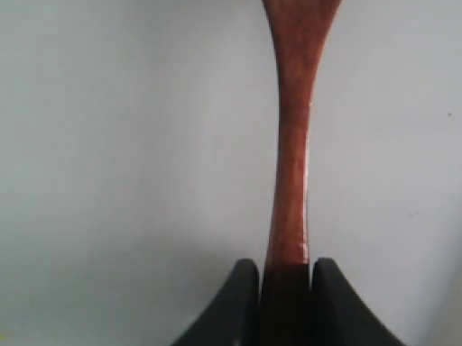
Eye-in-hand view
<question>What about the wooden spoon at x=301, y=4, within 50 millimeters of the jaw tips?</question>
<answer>No</answer>
